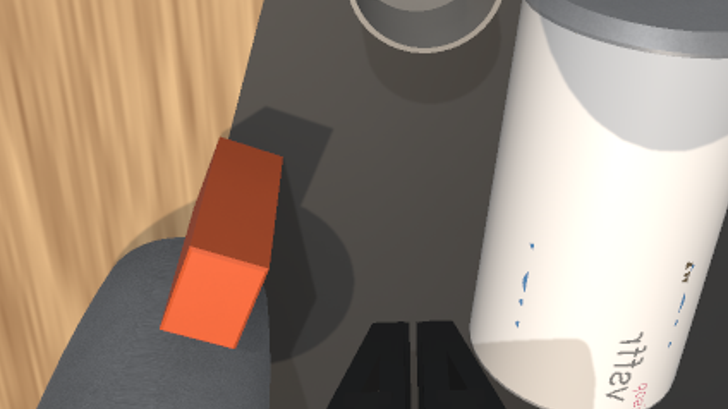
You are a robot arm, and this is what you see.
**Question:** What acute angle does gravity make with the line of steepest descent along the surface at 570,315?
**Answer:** roughly 65 degrees

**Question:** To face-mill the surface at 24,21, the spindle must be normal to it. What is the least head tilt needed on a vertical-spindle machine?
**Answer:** roughly 0 degrees

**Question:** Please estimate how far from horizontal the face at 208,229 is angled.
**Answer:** roughly 90 degrees

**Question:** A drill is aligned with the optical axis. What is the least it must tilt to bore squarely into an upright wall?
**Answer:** roughly 57 degrees

